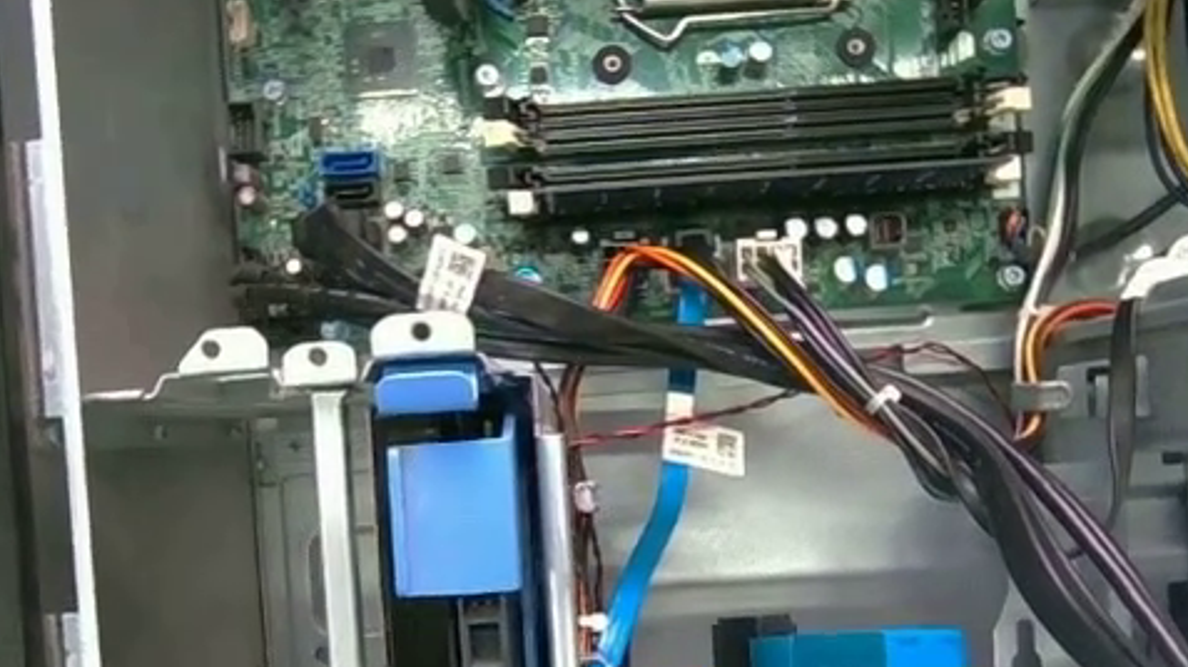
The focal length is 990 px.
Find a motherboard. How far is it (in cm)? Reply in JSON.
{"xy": [544, 58], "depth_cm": 30.5}
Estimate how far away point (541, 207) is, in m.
0.29
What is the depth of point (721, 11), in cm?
30.2
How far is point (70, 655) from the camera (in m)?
0.16
